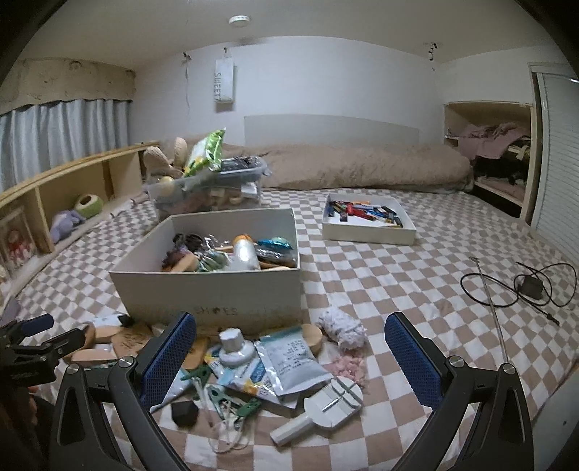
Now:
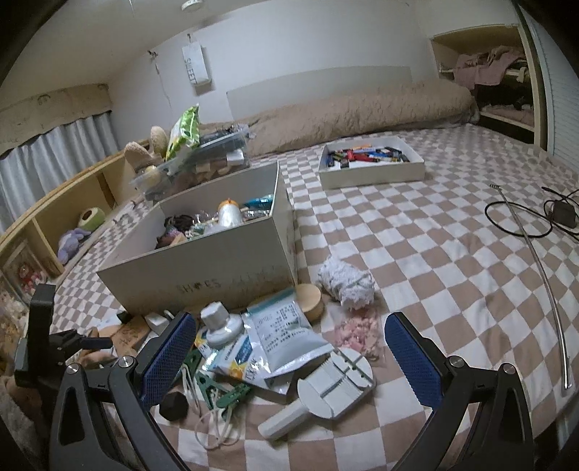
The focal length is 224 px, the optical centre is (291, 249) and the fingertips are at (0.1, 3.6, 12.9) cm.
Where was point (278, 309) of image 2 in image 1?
[289, 342]
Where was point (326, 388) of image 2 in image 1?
[327, 405]
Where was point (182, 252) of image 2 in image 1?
[205, 280]
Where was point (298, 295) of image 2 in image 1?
[304, 332]
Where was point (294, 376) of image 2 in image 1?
[300, 395]
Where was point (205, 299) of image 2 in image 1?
[220, 322]
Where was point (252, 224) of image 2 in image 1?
[277, 271]
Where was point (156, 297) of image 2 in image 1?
[167, 311]
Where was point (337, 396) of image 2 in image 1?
[335, 411]
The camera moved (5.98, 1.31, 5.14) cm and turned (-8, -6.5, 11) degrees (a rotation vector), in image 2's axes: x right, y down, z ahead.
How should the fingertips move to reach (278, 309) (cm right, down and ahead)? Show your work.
In image 1: (289, 342)
Lens distortion: small
With the camera's turn undone = (289, 342) rotated by (8, 6.5, -11) degrees = (328, 304)
Shift in x = 328 − 278 = 50 px
Pixels from centre = 328 − 291 = 37 px
Depth = (focal length × move right − pixels from centre × move ahead) / shift = (224 × 5.98 − 37 × 5.14) / 50 = (1339.52 − 190.18) / 50 = 1149.34 / 50 = 23.0 cm
Right of the camera ≈ -1.4 cm
Down from the camera ≈ 6.4 cm
Offset = (right, down, depth) − fingertips = (-1.4, 6.4, 23.0) − (0.1, 3.6, 12.9) = (-1.5, 2.8, 10.1) cm
Would the fingertips close on that exact spot? no
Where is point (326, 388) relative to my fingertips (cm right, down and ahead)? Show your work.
In image 1: (327, 405)
Lens distortion: too large to triangulate
Depth ≈ 15.5 cm
Right of the camera ≈ 2.8 cm
Down from the camera ≈ 11.3 cm
Offset = (right, down, depth) − fingertips = (2.8, 11.3, 15.5) − (0.1, 3.6, 12.9) = (2.7, 7.7, 2.6) cm
Would the fingertips close on that exact spot? no
